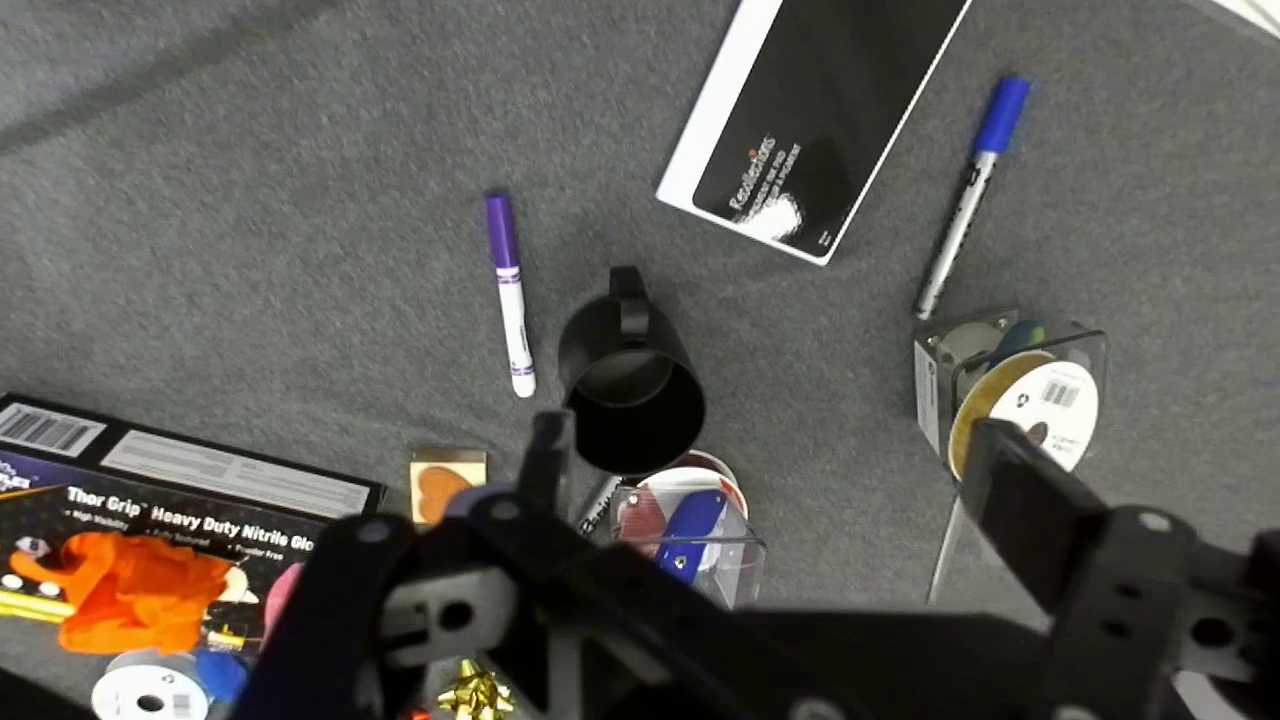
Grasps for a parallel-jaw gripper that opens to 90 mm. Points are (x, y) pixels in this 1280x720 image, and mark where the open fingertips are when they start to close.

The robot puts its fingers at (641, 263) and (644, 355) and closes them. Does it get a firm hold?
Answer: Yes

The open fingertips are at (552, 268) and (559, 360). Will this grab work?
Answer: No

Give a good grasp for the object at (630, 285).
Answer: [[555, 379], [665, 292]]

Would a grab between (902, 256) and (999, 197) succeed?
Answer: Yes

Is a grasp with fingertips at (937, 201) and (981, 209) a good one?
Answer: Yes

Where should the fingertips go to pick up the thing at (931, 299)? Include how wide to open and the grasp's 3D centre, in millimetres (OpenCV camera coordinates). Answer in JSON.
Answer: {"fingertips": [[924, 199], [993, 211]], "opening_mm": 51, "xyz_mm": [214, -107, 493]}

